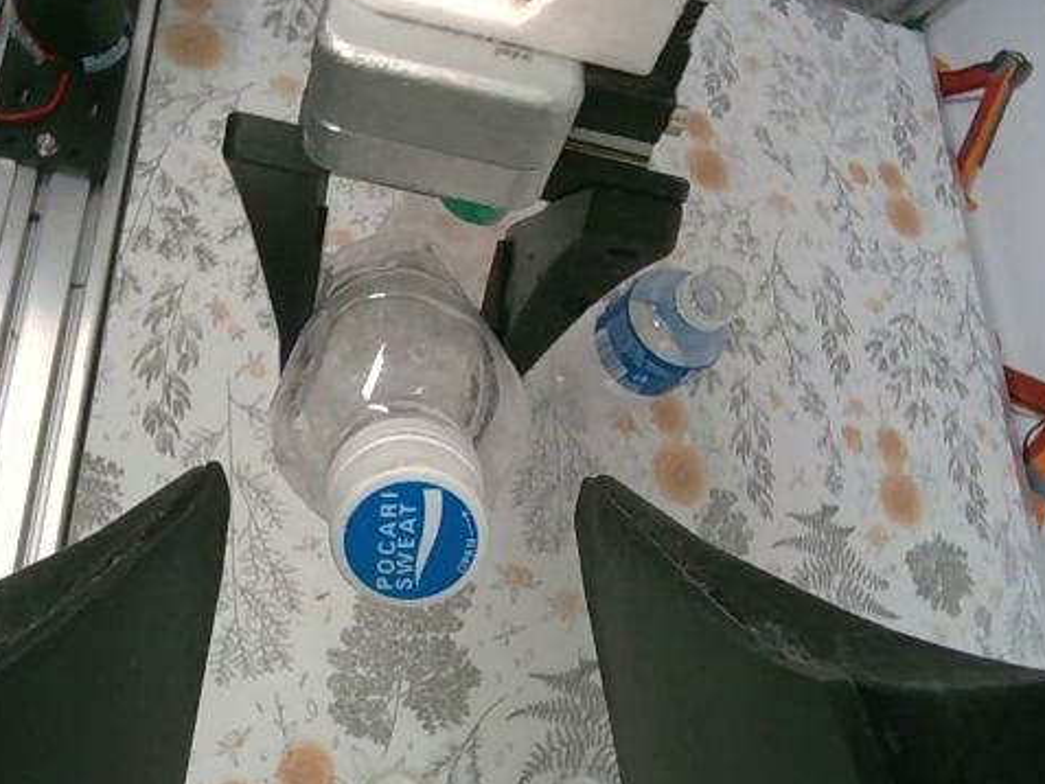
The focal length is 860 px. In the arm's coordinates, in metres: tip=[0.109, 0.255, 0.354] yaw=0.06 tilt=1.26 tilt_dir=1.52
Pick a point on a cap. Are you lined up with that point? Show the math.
Cap: at (408, 528)
Going straight down, the gripper lands at: (395, 497)
Error right in the image ≈ 0.004 m
Error up in the image ≈ -0.004 m
Image right, in the arm's axes = (cos(yaw), sin(yaw)) = (cos(0.06), sin(0.06)) = (0.998, 0.060)
Image up, in the arm's axes = (-sin(yaw), cos(yaw)) = (-0.060, 0.998)
Move = error right × image right + error up × image up = 0.004 × (0.998, 0.060) + (-0.004) × (-0.060, 0.998) = (0.004, -0.004) m
New position = tip + move = (0.109, 0.255) + (0.004, -0.004) = (0.113, 0.251) m
Length of the move = √(0.004² + (-0.004)²) = 0.006 m
Lined up (within 0.02 m)? 0.006 < 0.02, so yes
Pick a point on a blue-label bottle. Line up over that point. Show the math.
Blue-label bottle: at (656, 338)
Going straight down, the gripper lands at: (395, 497)
Error right in the image ≈ 0.220 m
Error up in the image ≈ 0.159 m
Image right, in the arm's axes = (cos(yaw), sin(yaw)) = (cos(0.06), sin(0.06)) = (0.998, 0.060)
Image up, in the arm's axes = (-sin(yaw), cos(yaw)) = (-0.060, 0.998)
Move = error right × image right + error up × image up = 0.220 × (0.998, 0.060) + 0.159 × (-0.060, 0.998) = (0.210, 0.172) m
New position = tip + move = (0.109, 0.255) + (0.210, 0.172) = (0.319, 0.427) m
Length of the move = √(0.210² + 0.172²) = 0.271 m
Lined up before moving (within 0.02 m)? 0.271 ≥ 0.02, so no
